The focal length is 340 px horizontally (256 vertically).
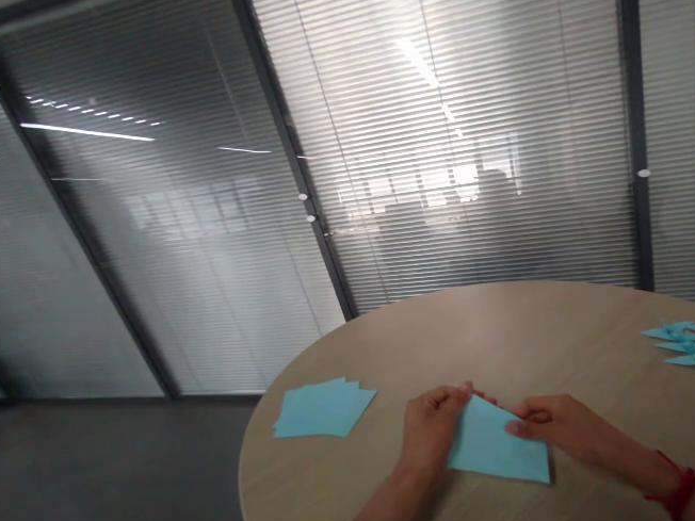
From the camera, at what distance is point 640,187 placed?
864 mm

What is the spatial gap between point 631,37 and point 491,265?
976 mm

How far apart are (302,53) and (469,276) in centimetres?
114.6

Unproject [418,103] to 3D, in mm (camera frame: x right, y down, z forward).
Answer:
(225, -666, 1033)

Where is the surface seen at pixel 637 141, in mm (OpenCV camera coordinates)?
(865, -479, 836)

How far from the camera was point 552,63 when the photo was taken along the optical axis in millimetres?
852

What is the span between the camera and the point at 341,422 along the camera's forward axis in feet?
1.675

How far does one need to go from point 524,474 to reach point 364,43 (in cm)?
137.7

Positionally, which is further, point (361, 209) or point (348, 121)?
point (361, 209)

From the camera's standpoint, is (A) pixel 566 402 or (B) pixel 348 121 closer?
(A) pixel 566 402

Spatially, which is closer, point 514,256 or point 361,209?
point 514,256

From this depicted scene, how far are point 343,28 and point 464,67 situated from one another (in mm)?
411

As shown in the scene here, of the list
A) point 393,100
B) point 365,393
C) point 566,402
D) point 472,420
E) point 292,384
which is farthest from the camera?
point 393,100

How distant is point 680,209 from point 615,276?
350 millimetres

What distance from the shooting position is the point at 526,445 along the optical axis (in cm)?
33.4

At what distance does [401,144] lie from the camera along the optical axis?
1.111m

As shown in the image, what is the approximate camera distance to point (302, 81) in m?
1.173

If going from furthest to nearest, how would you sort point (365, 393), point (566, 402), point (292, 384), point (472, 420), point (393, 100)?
point (393, 100) > point (292, 384) > point (365, 393) > point (472, 420) > point (566, 402)

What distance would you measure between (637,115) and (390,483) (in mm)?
1255

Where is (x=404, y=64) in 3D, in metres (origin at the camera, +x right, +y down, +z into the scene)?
(0.177, -0.819, 1.018)

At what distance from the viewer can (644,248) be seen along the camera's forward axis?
929 mm

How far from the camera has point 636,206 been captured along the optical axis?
895 millimetres

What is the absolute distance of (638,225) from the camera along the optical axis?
2.985 feet
